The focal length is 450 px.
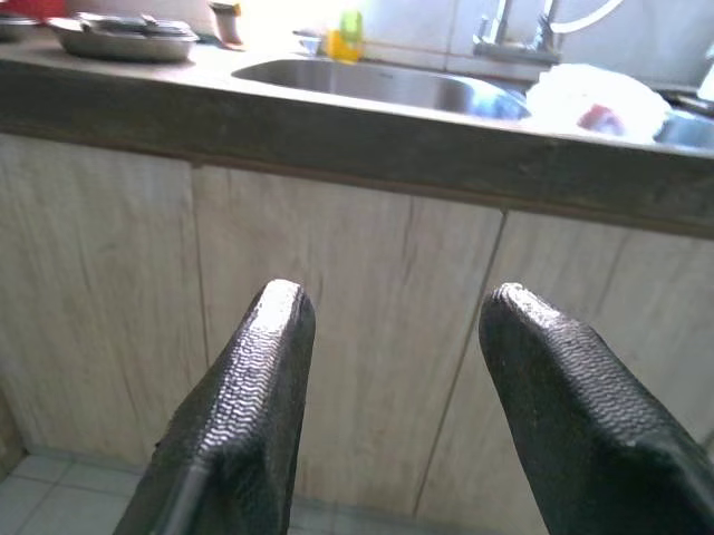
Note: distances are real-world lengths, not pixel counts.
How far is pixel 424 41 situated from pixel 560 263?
24.20 inches

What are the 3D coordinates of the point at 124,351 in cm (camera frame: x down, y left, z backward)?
(14.9, 38.2, -74.5)

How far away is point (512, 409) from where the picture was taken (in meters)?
0.087

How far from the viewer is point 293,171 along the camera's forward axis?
0.528 metres

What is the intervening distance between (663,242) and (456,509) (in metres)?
0.599

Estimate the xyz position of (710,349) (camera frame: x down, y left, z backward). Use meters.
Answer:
(0.114, -0.459, -0.585)

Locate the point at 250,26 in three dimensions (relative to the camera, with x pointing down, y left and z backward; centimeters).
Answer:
(-46.0, 20.7, -88.2)

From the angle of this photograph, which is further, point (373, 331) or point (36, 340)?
point (36, 340)

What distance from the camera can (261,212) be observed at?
0.570 meters

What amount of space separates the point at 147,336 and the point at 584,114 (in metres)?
0.730

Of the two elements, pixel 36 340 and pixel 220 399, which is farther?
pixel 36 340

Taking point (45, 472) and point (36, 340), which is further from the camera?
point (45, 472)

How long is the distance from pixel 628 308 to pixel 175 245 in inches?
23.55

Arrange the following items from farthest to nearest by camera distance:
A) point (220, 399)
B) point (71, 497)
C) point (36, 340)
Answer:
1. point (71, 497)
2. point (36, 340)
3. point (220, 399)

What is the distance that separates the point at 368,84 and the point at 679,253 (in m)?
0.648

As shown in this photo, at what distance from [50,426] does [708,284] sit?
1124mm

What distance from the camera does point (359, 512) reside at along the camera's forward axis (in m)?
0.879

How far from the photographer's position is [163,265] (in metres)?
0.639

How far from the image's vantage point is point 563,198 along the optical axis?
1.628ft

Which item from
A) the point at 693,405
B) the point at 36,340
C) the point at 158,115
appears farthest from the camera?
the point at 36,340

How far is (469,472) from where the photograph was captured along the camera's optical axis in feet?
2.531

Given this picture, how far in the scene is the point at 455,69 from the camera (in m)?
0.961

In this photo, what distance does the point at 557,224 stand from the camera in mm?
526
